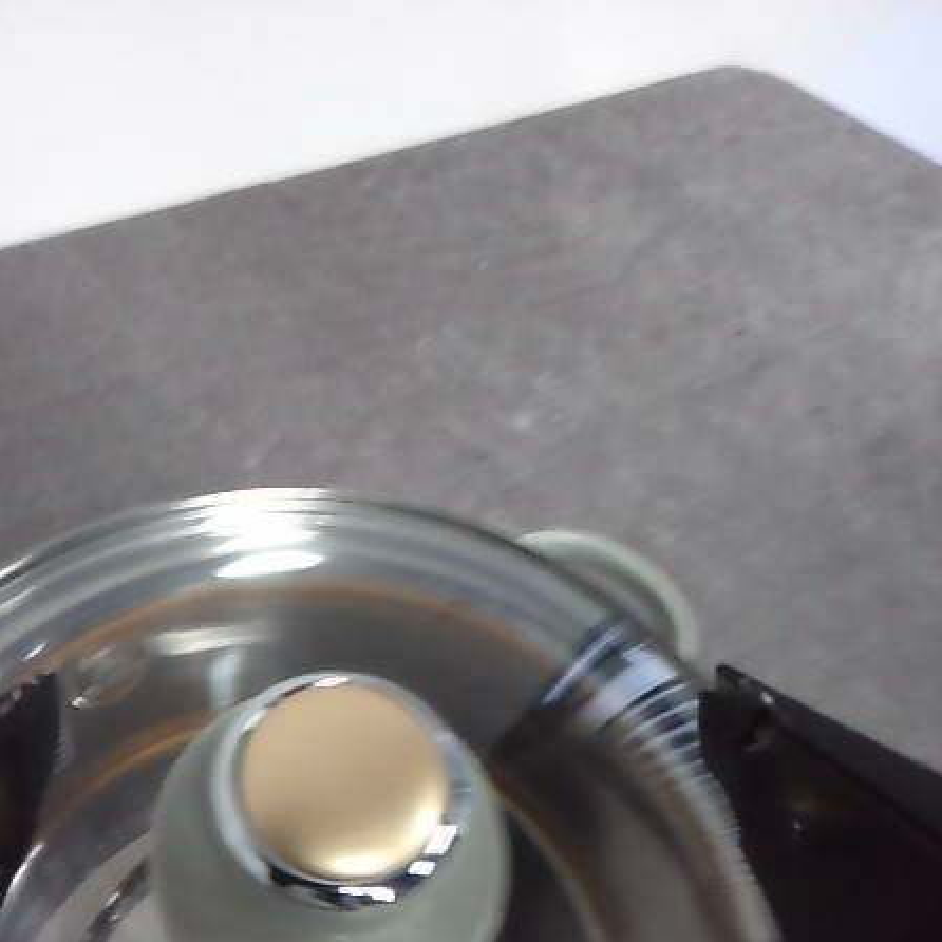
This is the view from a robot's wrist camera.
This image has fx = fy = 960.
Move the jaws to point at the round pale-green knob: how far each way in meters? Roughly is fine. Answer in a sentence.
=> The planar move that aligns the end effector with the round pale-green knob is 0.01 m to the left and 0.05 m down.
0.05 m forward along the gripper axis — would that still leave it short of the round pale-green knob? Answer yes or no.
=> no
